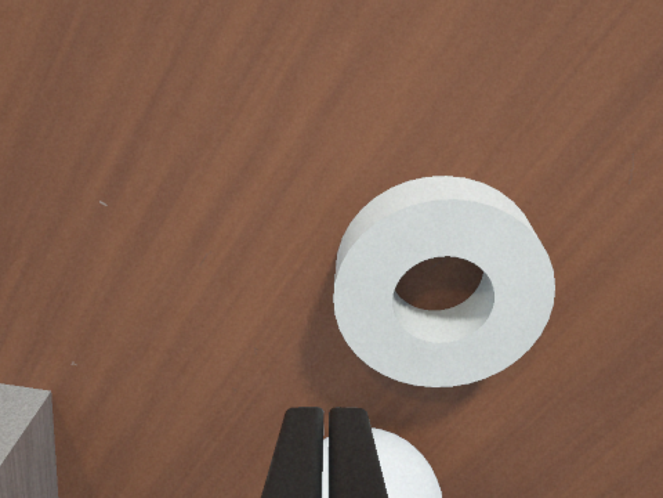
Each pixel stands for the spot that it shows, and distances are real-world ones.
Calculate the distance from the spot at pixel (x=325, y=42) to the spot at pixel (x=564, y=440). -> 17.8 cm
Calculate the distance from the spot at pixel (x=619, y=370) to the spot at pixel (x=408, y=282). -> 8.8 cm
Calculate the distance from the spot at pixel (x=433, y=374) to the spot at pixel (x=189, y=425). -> 10.3 cm
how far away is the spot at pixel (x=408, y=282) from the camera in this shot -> 20.7 cm
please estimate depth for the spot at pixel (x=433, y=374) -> 20.1 cm
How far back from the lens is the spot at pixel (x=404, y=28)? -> 16.9 cm
